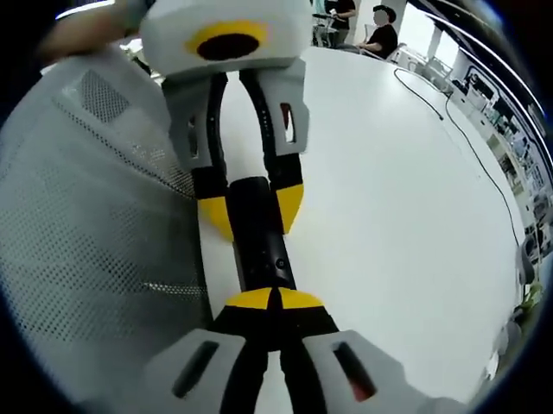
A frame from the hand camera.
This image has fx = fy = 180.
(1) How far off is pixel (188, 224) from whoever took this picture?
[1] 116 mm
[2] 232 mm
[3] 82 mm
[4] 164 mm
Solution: [4]
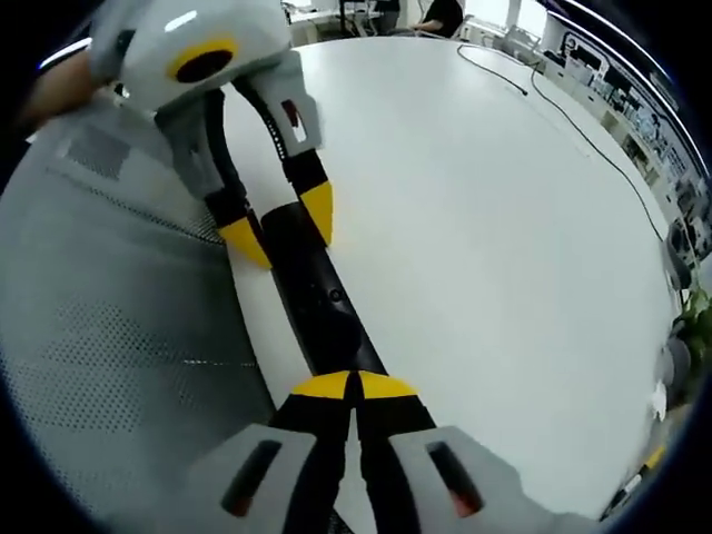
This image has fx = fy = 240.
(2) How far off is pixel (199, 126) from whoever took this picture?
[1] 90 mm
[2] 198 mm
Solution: [1]
